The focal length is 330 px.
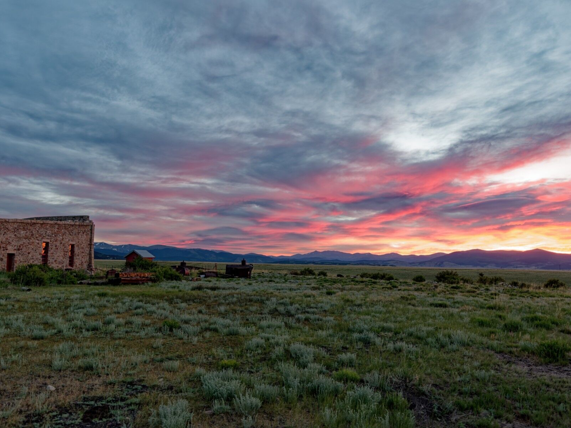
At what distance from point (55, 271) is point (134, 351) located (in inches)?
1044

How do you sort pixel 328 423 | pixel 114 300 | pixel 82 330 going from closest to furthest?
pixel 328 423, pixel 82 330, pixel 114 300

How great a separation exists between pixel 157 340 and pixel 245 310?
624 centimetres

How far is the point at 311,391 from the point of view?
659cm

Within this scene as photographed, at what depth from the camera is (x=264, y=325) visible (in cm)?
1217

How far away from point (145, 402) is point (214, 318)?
24.2 feet

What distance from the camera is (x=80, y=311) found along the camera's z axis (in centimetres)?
1387

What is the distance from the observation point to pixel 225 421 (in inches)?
212

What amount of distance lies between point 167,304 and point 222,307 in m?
3.34

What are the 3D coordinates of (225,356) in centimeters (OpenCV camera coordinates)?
(-157, 375, 868)

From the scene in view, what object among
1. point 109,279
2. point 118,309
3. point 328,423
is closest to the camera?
point 328,423

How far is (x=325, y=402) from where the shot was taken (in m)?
5.99

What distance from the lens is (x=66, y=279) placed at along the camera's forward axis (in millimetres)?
27142

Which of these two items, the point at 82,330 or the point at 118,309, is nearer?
the point at 82,330

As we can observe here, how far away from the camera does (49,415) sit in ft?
17.6

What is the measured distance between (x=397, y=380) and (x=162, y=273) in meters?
29.6

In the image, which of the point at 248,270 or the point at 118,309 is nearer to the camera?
the point at 118,309

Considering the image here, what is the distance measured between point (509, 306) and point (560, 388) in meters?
12.4

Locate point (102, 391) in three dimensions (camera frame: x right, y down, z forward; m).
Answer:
(-3.53, 3.43, 6.33)

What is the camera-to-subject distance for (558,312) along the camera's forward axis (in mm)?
15515

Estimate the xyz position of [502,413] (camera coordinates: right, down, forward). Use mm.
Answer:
(3791, 3495, 5856)

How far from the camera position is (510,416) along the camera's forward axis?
18.9 ft

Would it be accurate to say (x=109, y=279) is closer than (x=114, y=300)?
No
